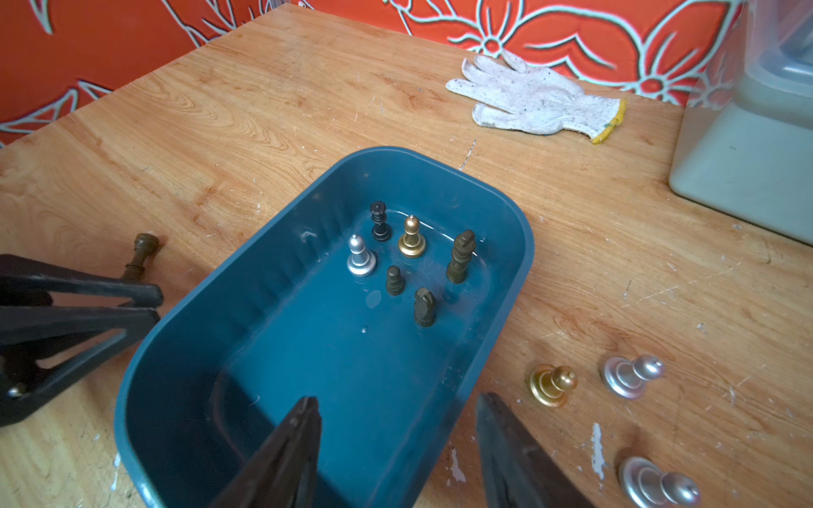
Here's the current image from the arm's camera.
Q: Fingers closer to the silver pawn at pixel (631, 376) or the gold pawn at pixel (552, 384)? Reply in plain English.
A: Checking the gold pawn at pixel (552, 384) against the silver pawn at pixel (631, 376), the one nearer my gripper is the gold pawn.
Q: How far does the storage box at pixel (308, 351) sit from the gripper fingertips? Reply in plain English.
A: The separation between the fingertips and the storage box at pixel (308, 351) measures 14.5 centimetres.
